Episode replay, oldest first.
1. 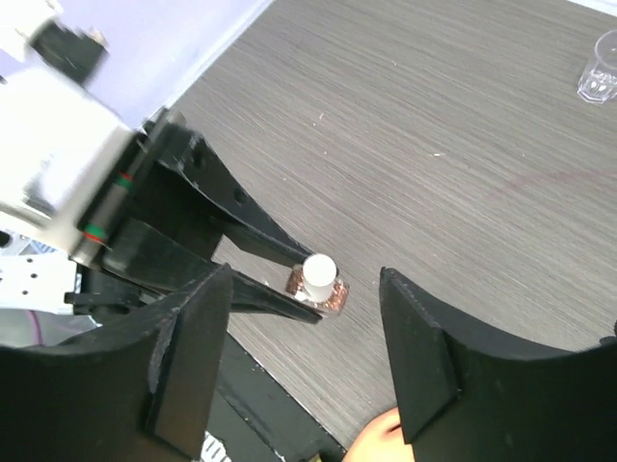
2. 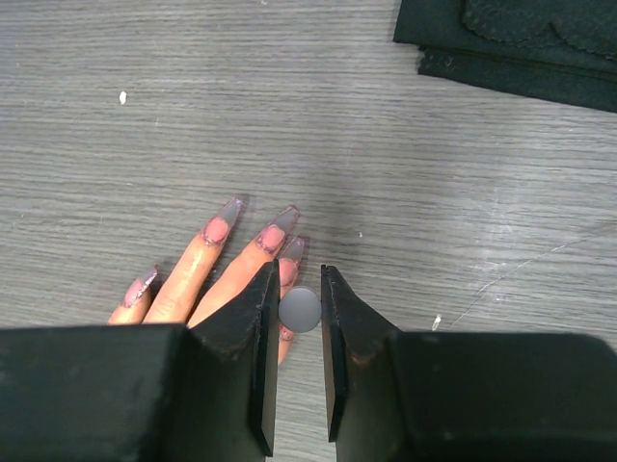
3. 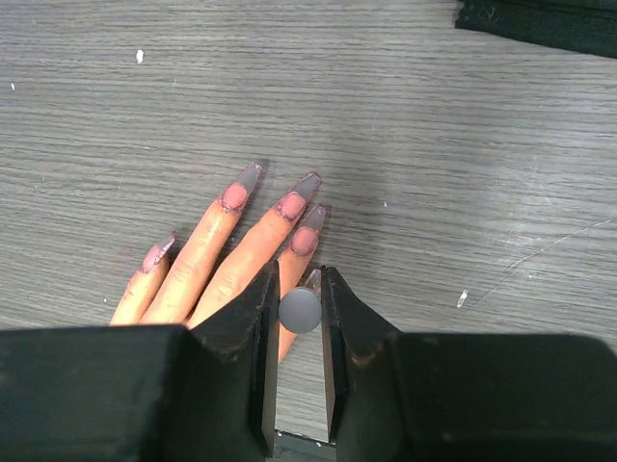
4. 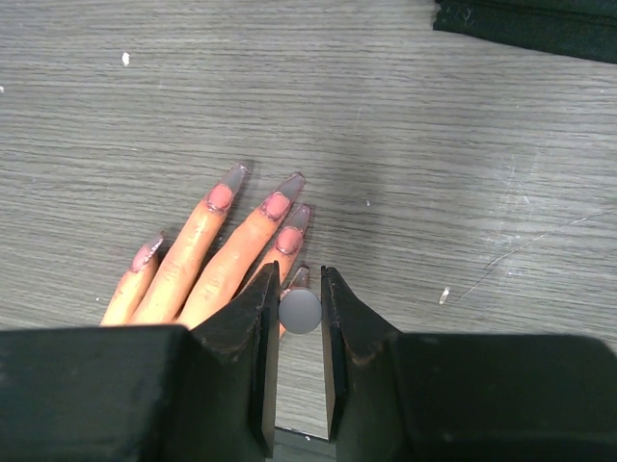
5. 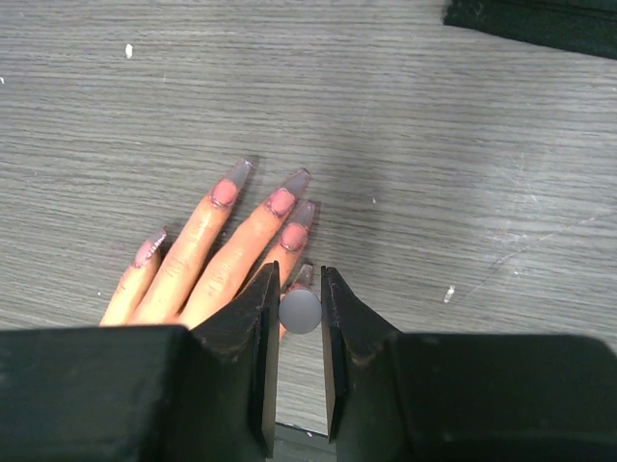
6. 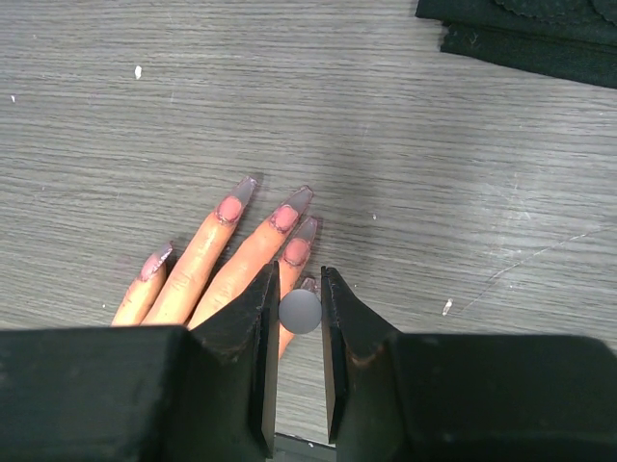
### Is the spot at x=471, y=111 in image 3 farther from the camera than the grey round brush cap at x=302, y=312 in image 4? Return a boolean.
true

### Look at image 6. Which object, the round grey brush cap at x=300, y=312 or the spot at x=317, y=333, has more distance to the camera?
the spot at x=317, y=333

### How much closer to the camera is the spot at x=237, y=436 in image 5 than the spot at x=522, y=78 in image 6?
0.084 meters

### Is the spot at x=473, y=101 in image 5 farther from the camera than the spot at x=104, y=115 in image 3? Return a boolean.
false

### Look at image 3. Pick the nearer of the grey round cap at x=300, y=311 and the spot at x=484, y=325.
the grey round cap at x=300, y=311

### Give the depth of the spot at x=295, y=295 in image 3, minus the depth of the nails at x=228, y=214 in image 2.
-0.055 meters

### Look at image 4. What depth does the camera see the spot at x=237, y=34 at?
0.163 meters

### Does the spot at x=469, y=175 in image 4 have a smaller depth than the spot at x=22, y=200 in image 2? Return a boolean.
true

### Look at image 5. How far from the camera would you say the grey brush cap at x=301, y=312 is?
0.114 meters

